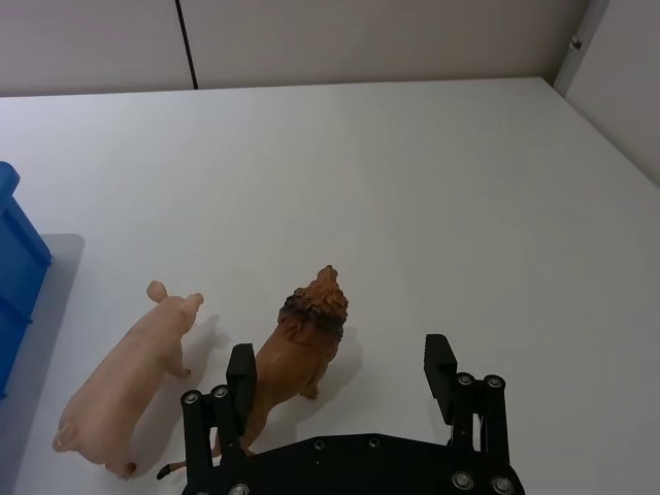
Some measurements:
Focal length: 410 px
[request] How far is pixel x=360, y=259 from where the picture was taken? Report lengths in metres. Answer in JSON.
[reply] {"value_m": 0.301}
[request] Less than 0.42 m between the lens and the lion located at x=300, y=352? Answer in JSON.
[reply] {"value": true}
